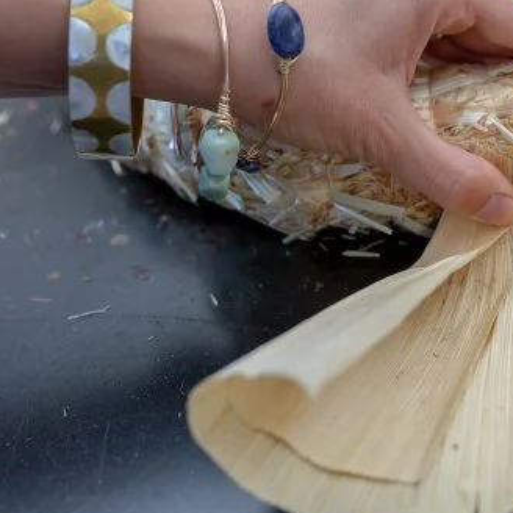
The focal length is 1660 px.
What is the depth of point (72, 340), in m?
0.521
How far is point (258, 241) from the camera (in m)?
0.550
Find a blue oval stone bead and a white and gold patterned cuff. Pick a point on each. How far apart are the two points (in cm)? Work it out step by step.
Blue oval stone bead: pixel (285, 30), depth ≈ 48.4 cm
White and gold patterned cuff: pixel (104, 58), depth ≈ 47.6 cm
Gap in the image plane ≈ 5.2 cm
Depth gap = 48.4 - 47.6 = 0.8 cm
Total distance = sqrt(gap in the image plane^2 + depth gap^2) = sqrt(5.2^2 + 0.8^2) = 5.3 cm
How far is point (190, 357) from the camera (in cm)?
51.5
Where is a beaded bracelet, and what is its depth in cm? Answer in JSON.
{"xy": [221, 122], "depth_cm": 49.3}
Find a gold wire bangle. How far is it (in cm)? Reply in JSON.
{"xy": [279, 55], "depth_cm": 48.7}
